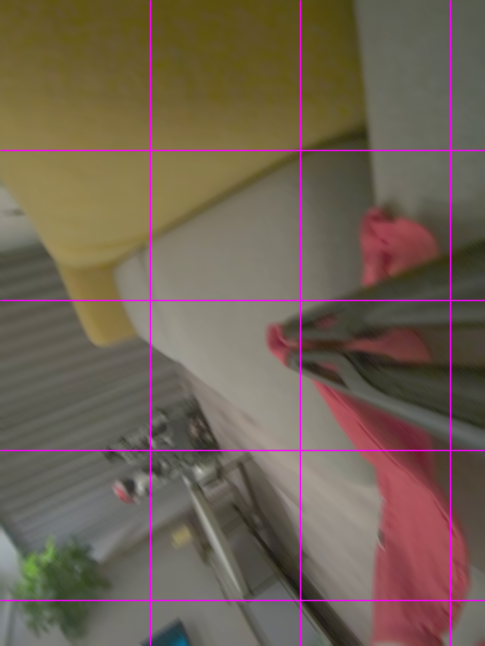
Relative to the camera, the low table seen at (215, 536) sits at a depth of 6.1 feet.
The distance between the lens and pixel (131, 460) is 10.9 feet.
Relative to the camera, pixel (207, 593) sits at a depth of 8.5 feet.
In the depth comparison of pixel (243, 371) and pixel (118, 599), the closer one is pixel (243, 371).
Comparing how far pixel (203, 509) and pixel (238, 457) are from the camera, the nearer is pixel (203, 509).
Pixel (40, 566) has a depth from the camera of 9.0 feet.
